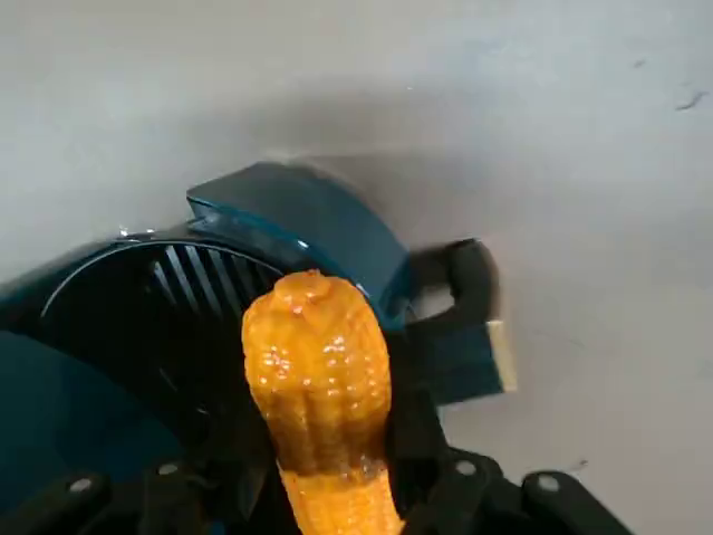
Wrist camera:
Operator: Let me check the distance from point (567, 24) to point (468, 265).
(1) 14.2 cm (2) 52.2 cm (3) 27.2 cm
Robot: 1
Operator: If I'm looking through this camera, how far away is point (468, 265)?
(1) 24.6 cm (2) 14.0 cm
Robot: 1
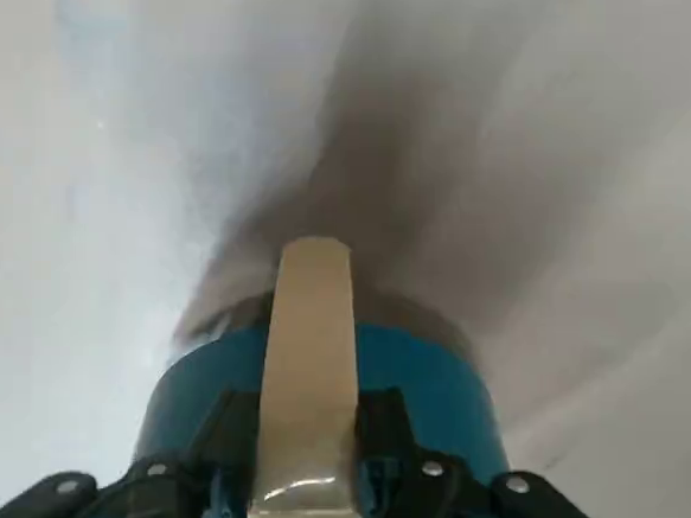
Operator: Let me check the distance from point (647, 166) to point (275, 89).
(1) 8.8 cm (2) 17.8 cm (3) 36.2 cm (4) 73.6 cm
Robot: 2
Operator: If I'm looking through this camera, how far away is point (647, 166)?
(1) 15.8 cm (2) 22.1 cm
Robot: 2
